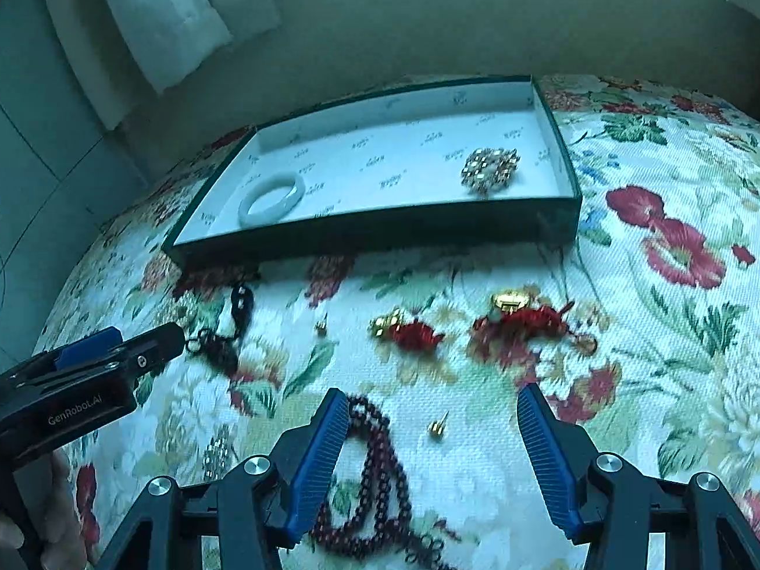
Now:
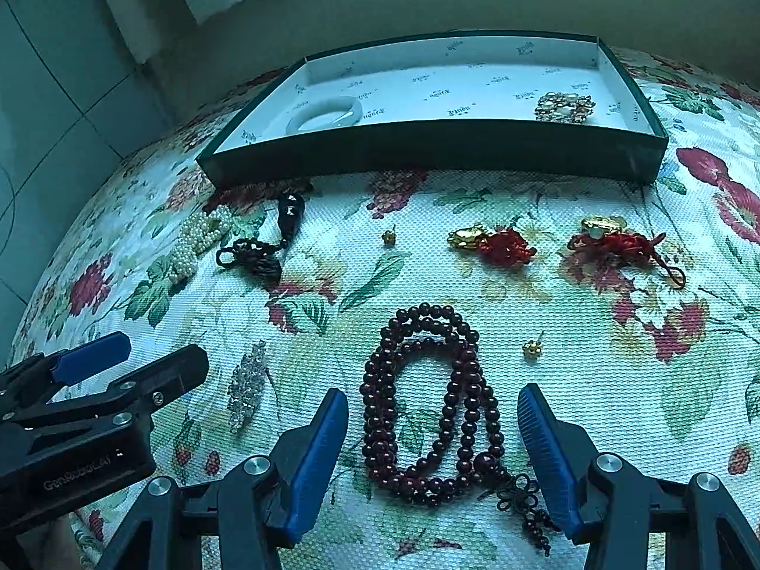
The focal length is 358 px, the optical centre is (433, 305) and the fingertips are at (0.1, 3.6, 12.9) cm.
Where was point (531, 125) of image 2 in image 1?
[444, 207]
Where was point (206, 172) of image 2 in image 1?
[172, 258]
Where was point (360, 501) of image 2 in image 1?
[307, 552]
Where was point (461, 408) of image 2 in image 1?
[376, 481]
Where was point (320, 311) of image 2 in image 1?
[269, 397]
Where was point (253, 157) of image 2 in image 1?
[209, 248]
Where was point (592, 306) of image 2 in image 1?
[496, 383]
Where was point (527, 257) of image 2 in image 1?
[435, 342]
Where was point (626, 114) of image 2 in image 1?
[554, 163]
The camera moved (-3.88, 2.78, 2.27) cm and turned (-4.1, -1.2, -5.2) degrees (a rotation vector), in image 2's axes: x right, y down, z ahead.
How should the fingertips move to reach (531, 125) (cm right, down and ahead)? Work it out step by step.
In image 1: (444, 207)
Lens distortion: too large to triangulate
Depth ≈ 16.7 cm
Right of the camera ≈ 5.2 cm
Down from the camera ≈ -9.5 cm
From the fingertips = (right, down, depth) - fingertips = (5.2, -9.5, 16.7) - (0.1, 3.6, 12.9) = (5.1, -13.1, 3.8) cm
Between the fingers? no
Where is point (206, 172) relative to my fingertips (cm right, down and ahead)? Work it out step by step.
In image 1: (172, 258)
Lens distortion: too large to triangulate
Depth ≈ 23.3 cm
Right of the camera ≈ -18.4 cm
Down from the camera ≈ -10.8 cm
From the fingertips = (right, down, depth) - fingertips = (-18.4, -10.8, 23.3) - (0.1, 3.6, 12.9) = (-18.5, -14.4, 10.4) cm
Between the fingers? no
